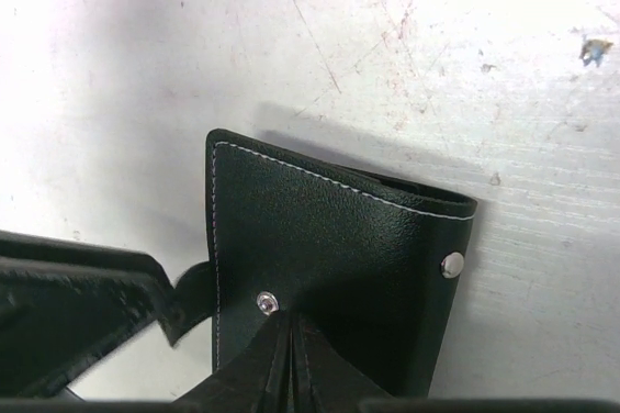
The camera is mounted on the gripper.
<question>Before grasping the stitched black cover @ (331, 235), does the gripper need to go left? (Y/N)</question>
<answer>N.</answer>
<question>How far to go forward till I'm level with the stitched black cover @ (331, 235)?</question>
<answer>7 mm ahead.</answer>
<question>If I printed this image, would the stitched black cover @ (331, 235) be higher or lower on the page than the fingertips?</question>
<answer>In the image, the stitched black cover @ (331, 235) appears higher than the fingertips.</answer>
